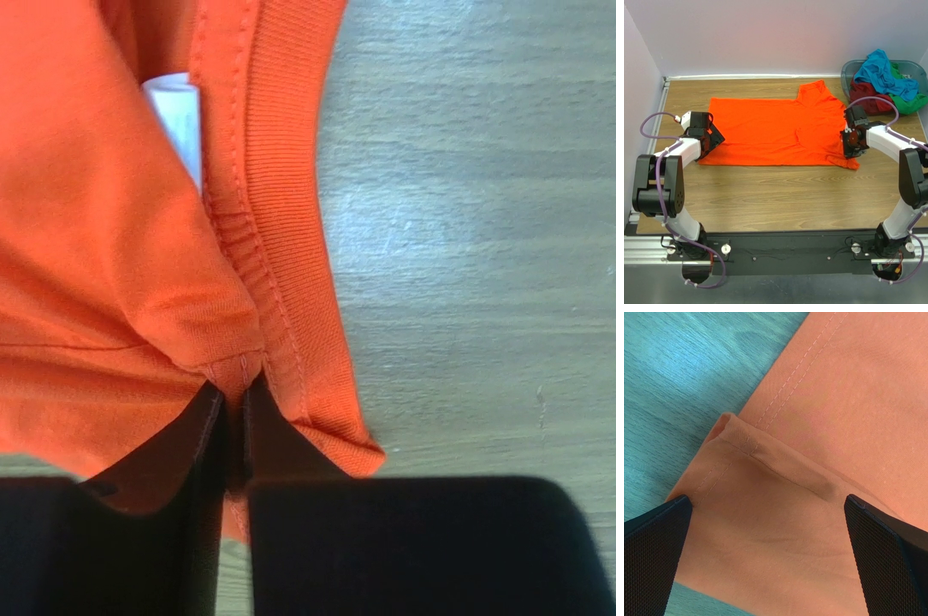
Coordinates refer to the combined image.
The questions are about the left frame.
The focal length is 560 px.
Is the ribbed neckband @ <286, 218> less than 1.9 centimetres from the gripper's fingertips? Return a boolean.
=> False
